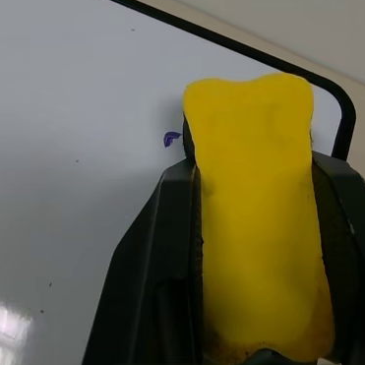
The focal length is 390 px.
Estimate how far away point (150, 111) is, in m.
0.129
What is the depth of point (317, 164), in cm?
9.0
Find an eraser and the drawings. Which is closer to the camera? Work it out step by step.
Eraser: at (258, 195), depth ≈ 8.8 cm
Drawings: at (171, 140), depth ≈ 12.9 cm
Depths: 8.8 < 12.9
Closer to the camera: eraser
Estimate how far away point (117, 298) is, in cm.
6.0
